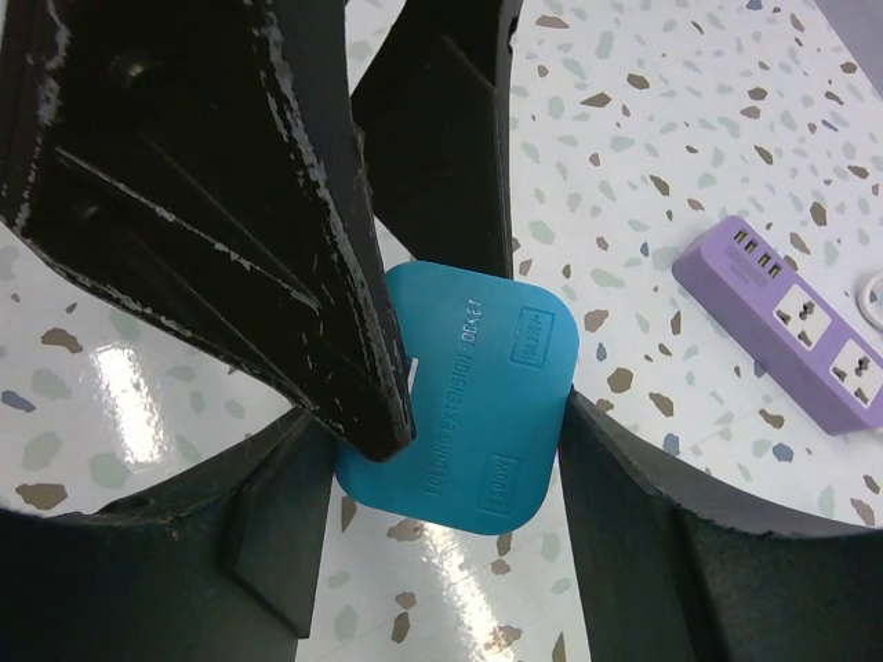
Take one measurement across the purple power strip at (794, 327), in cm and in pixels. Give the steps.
True size ≈ 5.7 cm
Opposite edges: (759, 362), (823, 299)
Size in the image = √((823 − 759)² + (362 − 299)²) = 90 px
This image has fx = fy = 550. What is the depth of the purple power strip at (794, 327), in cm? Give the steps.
Distance from the camera = focal length × true size ÷ size in the image = 550 × 5.7 ÷ 90 = 34.8 cm
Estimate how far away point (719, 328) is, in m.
0.361
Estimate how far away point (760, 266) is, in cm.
34.6
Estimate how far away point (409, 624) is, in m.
0.264
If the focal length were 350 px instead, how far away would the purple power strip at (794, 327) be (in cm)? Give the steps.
Distance from the camera = focal length × true size ÷ size in the image = 350 × 5.7 ÷ 90 = 22.2 cm
